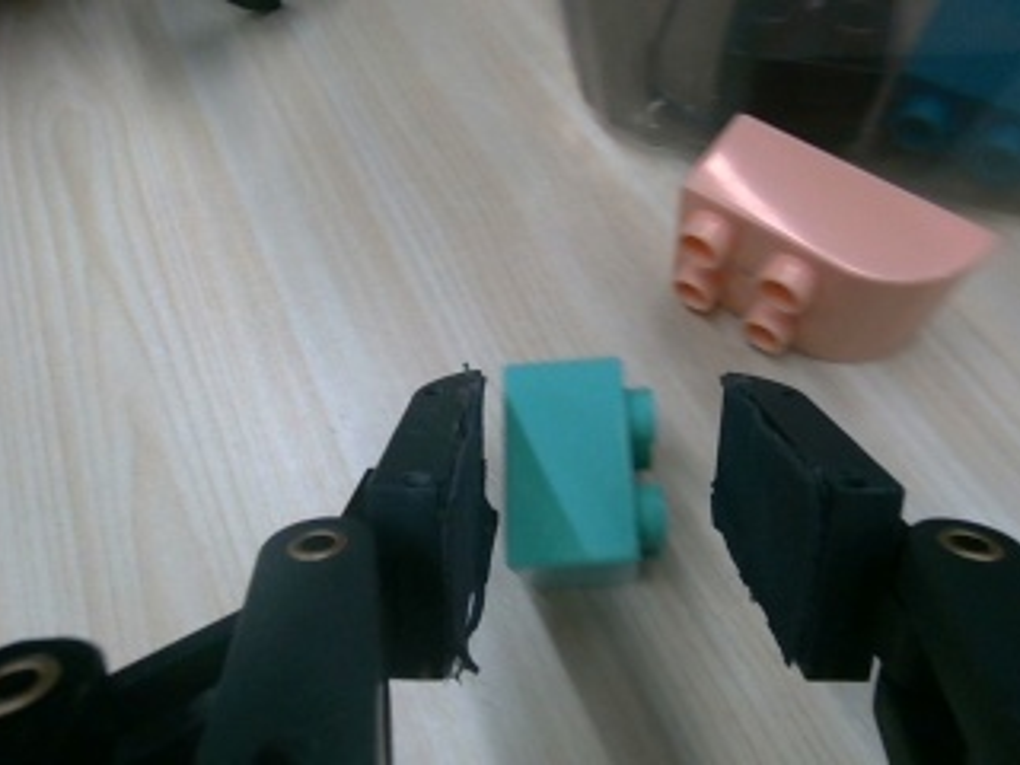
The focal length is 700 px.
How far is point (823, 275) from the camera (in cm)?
11.5
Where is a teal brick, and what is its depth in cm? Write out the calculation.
Location: (572, 470)
Edge pixels: (505, 471), (639, 471)
Apparent size = 639 − 505 = 134 px
Actual size ≈ 1.8 cm
Depth = focal length × actual size / apparent size = 700 × 1.8 / 134 = 9.4 cm
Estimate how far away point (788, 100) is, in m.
0.14
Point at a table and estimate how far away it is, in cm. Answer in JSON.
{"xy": [160, 288], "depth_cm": 16.4}
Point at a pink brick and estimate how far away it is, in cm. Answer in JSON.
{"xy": [830, 243], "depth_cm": 11.3}
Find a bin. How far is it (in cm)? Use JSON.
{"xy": [989, 97], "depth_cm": 12.7}
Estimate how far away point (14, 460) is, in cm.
15.1
